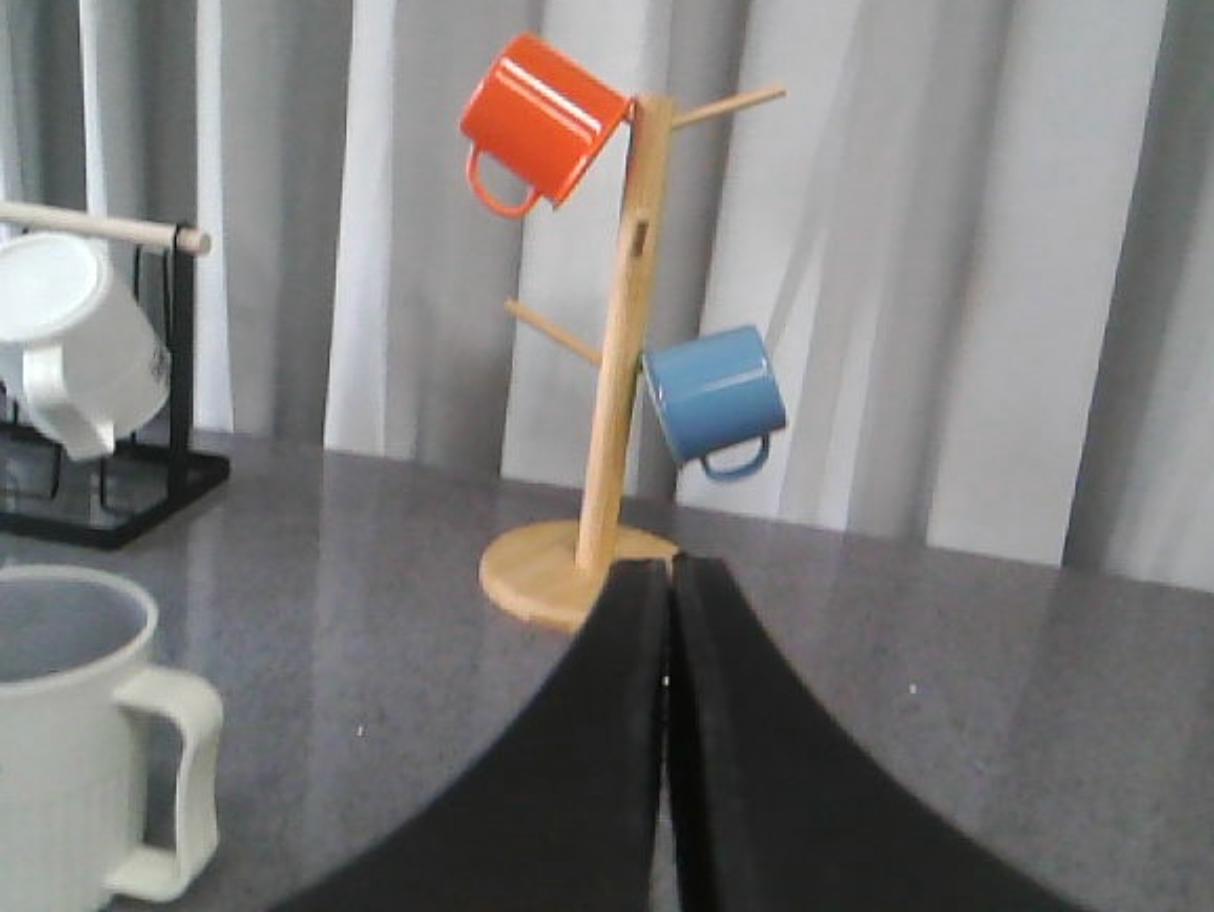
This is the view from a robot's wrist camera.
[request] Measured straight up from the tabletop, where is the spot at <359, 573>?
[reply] About 0.0 centimeters
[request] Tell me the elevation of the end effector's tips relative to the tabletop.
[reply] About 22.8 centimeters
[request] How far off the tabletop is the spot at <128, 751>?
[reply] About 6.4 centimeters
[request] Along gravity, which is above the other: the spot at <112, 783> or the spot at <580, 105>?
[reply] The spot at <580, 105>
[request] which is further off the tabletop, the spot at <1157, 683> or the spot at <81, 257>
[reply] The spot at <81, 257>
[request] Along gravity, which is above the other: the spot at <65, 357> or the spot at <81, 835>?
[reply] The spot at <65, 357>
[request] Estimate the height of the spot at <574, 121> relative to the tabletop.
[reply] About 26.9 centimeters
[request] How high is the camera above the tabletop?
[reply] About 28.9 centimeters
